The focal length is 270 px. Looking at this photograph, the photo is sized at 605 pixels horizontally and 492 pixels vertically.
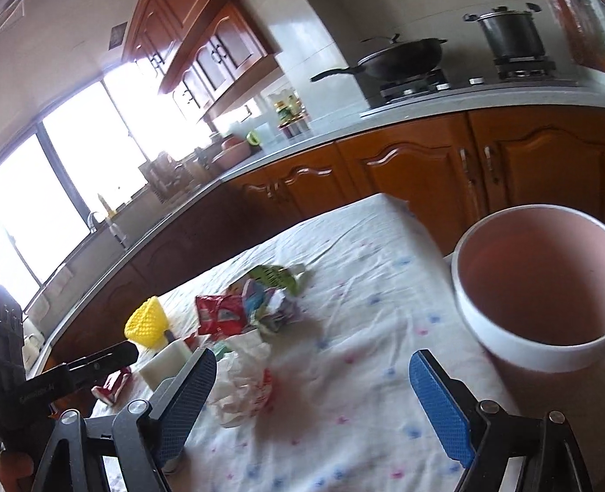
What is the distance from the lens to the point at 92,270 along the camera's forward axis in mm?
1420

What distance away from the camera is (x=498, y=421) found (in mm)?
52

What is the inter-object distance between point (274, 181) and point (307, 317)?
1.010m

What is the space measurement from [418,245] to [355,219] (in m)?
0.140

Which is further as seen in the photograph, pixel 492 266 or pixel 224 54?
pixel 224 54

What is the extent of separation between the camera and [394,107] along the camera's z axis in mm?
702

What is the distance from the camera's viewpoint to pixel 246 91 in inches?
66.56

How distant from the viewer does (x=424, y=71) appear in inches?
28.44

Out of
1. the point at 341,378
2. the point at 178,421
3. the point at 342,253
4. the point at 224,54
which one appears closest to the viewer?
the point at 178,421

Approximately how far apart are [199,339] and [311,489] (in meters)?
0.301

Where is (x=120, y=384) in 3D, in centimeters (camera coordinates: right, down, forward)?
(-33.6, 24.0, 36.3)

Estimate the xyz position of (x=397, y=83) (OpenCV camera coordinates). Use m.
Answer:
(0.332, -0.597, 0.808)

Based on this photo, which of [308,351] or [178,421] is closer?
[178,421]

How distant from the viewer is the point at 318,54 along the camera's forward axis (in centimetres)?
95.6

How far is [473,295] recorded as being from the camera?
9.74 inches

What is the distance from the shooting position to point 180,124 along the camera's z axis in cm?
194.7

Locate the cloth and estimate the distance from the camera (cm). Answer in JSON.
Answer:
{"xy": [349, 459], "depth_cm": 14.6}

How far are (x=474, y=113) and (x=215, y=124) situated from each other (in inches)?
86.17
